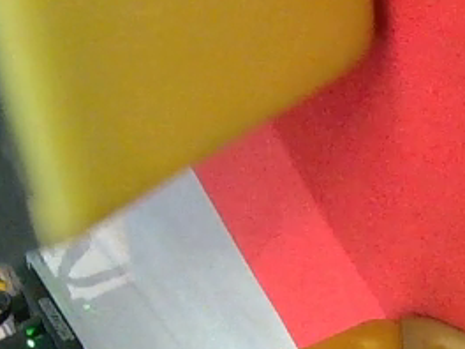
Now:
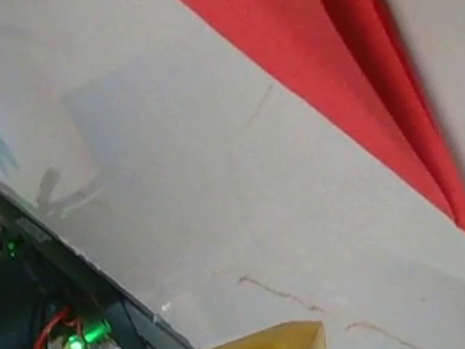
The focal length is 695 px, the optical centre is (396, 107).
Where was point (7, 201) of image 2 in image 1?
[35, 273]
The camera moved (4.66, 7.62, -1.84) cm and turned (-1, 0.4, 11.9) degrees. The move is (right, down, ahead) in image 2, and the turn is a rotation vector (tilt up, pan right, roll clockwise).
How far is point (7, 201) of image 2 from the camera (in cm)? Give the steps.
Same point in image 1: (35, 273)
Lens distortion: small
With the camera's turn undone = (35, 273) rotated by (1, -0.4, -11.9) degrees = (71, 332)
Parallax in y = 332 - 201 = 131 px
Pixels from centre = 332 - 107 = 225 px
Depth = (focal length * move down - pixels from centre * move ahead) / parallax = (695 * 7.62 - 225 * (-1.84)) / 131 = (5295.9 - (-414)) / 131 = 5709.9 / 131 = 43.6 cm
